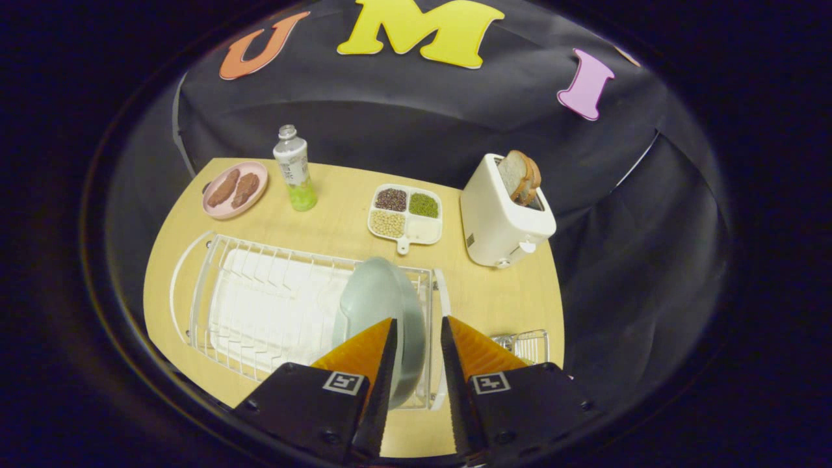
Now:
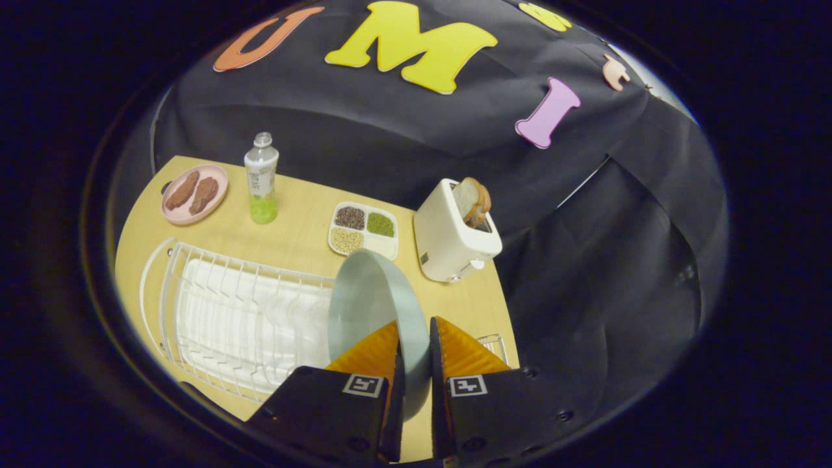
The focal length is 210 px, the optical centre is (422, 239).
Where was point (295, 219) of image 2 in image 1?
[335, 204]
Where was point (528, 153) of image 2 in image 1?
[577, 125]
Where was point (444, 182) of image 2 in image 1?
[488, 157]
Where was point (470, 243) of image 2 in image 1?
[519, 223]
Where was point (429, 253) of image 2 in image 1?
[475, 235]
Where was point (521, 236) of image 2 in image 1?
[582, 217]
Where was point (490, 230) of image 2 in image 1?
[542, 208]
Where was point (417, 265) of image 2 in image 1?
[463, 248]
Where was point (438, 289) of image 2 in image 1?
[485, 275]
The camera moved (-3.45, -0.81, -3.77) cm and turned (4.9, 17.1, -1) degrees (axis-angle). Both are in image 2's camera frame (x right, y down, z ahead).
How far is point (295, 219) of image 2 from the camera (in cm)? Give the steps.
Same point in image 1: (335, 204)
Lens distortion: too large to triangulate
Estimated depth ≈ 42.5 cm
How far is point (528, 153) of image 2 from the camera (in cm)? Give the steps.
Same point in image 1: (577, 125)
Lens distortion: too large to triangulate
Estimated depth ≈ 57.4 cm
